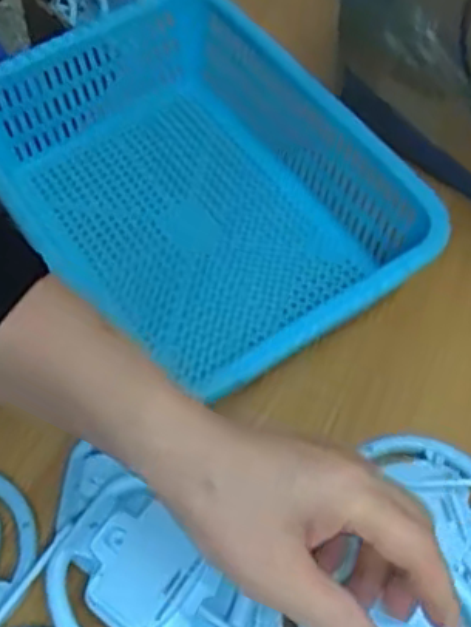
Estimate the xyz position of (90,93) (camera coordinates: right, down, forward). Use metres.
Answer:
(-0.109, -0.166, 0.646)

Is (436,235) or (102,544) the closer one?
(102,544)

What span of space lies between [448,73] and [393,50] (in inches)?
1.92

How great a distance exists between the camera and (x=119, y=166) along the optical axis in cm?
64.4

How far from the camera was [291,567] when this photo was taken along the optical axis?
343mm

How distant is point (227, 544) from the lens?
34.1 cm

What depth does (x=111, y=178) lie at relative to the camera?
63.9cm

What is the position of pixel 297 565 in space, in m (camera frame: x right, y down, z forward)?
(0.024, 0.098, 0.344)

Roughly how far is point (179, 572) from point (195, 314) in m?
0.202

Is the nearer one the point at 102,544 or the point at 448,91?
the point at 102,544

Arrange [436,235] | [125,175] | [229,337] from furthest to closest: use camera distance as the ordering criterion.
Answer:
1. [125,175]
2. [229,337]
3. [436,235]

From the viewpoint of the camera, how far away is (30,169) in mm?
631

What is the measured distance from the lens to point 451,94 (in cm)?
54.5

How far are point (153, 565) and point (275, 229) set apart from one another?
0.890ft

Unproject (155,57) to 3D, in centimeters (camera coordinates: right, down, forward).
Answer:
(-6.2, -19.8, 66.7)

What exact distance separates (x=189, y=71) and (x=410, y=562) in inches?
17.11

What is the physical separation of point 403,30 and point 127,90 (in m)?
0.220

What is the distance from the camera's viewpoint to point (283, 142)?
2.056 feet

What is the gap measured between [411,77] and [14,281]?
1.054 feet

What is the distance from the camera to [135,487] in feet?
1.530

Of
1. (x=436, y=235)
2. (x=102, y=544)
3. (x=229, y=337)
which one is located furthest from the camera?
(x=229, y=337)

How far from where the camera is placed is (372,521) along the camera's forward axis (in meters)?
0.354

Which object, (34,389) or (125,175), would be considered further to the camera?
(125,175)
